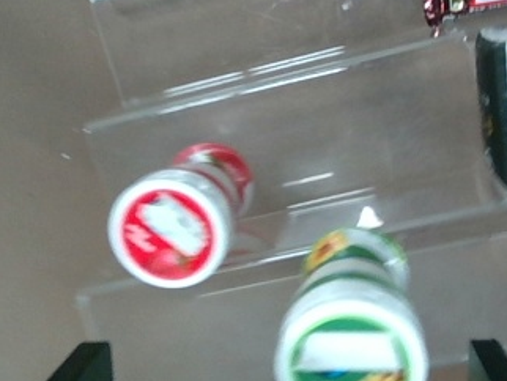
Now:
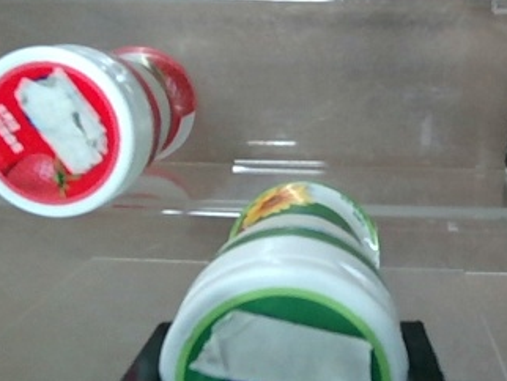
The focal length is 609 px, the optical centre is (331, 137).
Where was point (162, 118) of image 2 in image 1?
[232, 196]
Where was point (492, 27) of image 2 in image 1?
[459, 43]
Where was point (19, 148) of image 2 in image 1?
[151, 249]
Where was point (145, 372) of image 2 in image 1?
on the gripper
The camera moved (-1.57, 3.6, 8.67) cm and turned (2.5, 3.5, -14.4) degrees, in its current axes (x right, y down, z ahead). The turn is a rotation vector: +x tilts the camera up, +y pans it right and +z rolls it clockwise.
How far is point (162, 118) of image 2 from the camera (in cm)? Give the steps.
In image 1: (232, 196)
Lens distortion: small
Without the rotation = (232, 196) rotated by (-2.5, -3.5, 14.4) degrees = (178, 192)
Parallax in y = 192 - 118 = 74 px
Pixels from centre = 192 - 137 = 55 px
Depth = (focal length × move down - pixels from centre × move ahead) / parallax = (609 × 3.6 - 55 × 8.67) / 74 = (2192.4 - 476.85) / 74 = 1715.55 / 74 = 23.2 cm
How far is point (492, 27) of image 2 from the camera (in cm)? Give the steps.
In image 1: (459, 43)
Lens distortion: small
Without the rotation = (459, 43) rotated by (-2.5, -3.5, 14.4) degrees = (436, 100)
Parallax in y = 100 - 27 = 73 px
Pixels from centre = 100 - 137 = -37 px
Depth = (focal length × move down - pixels from centre × move ahead) / parallax = (609 × 3.6 - (-37) × 8.67) / 73 = (2192.4 - (-320.79)) / 73 = 2513.19 / 73 = 34.4 cm
